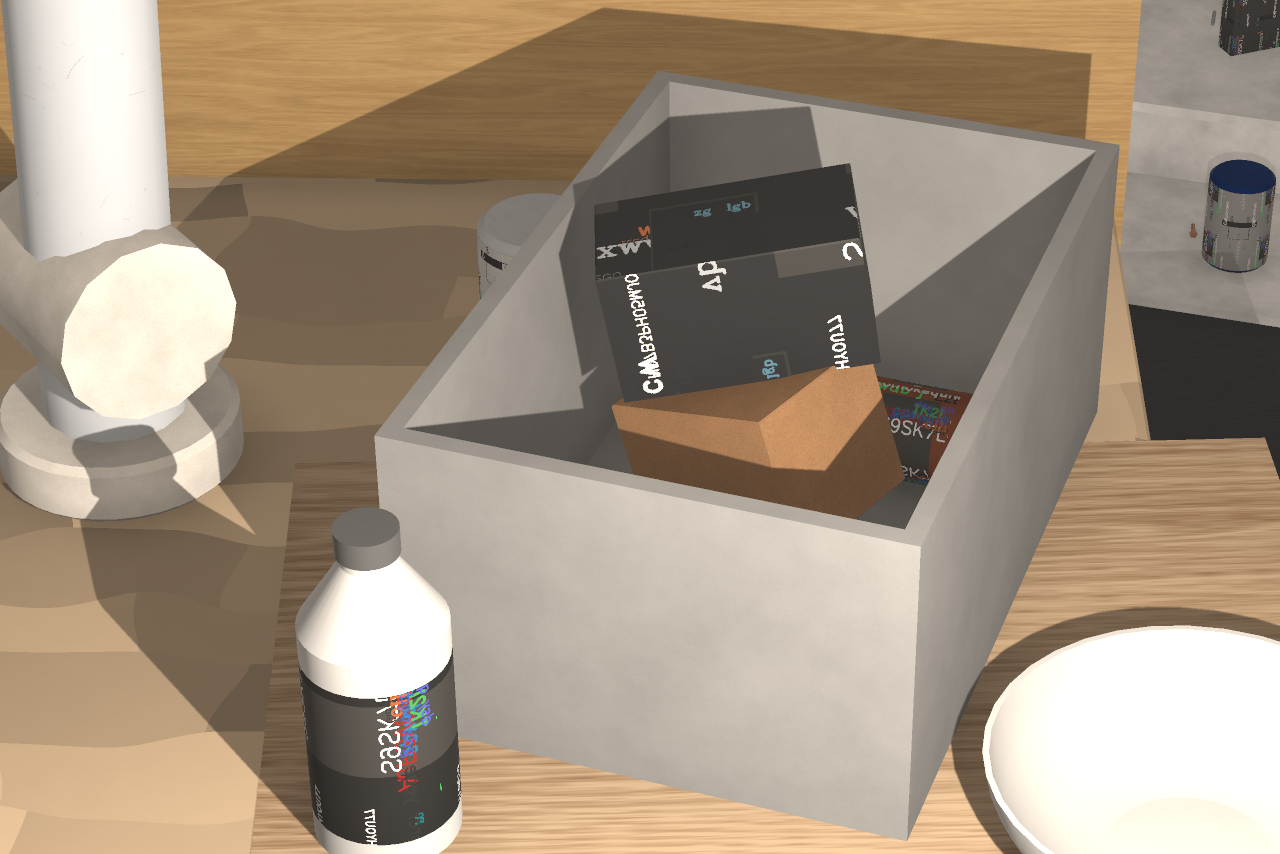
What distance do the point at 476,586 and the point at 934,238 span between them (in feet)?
1.273

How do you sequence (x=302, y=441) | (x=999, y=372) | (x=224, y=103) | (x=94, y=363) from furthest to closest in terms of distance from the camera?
(x=224, y=103) → (x=302, y=441) → (x=94, y=363) → (x=999, y=372)

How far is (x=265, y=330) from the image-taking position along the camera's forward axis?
181.1cm

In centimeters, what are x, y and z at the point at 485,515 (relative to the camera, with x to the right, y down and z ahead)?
(-7.1, 4.1, 141.7)

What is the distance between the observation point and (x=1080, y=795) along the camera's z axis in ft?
4.740

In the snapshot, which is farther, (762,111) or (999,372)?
(762,111)

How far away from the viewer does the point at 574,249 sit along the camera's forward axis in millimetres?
1601

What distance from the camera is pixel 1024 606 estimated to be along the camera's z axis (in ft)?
5.186

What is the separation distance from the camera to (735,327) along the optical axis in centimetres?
152.8

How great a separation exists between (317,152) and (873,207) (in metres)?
0.422

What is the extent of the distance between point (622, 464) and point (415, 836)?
1.086ft

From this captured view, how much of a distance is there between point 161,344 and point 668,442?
27.5 cm

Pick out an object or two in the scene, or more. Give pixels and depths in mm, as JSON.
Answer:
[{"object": "bottle", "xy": [379, 698], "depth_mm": 1366}]

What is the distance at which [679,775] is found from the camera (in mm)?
1462

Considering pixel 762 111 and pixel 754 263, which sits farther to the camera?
pixel 762 111

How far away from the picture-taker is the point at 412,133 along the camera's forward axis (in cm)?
193.9

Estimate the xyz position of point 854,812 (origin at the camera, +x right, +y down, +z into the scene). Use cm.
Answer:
(10.0, 17.9, 143.6)

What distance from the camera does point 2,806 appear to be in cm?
146.4
